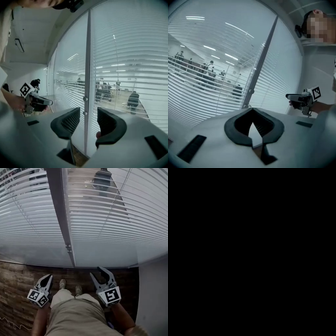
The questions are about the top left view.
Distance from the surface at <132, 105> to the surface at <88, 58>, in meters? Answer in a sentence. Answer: The direct distance between the surface at <88, 58> and the surface at <132, 105> works out to 0.349 m.
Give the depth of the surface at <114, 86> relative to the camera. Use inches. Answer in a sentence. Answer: The distance between the lens and the surface at <114, 86> is 8.0 in.
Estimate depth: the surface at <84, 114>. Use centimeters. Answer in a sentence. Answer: From where the picture was taken, the surface at <84, 114> is about 32.3 cm away.
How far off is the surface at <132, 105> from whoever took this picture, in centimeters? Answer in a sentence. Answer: The surface at <132, 105> has a depth from the camera of 13.9 cm.
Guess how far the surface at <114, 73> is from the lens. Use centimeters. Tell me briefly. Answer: The surface at <114, 73> is at a depth of 19.9 cm.
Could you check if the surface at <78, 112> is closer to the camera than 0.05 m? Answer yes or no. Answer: no
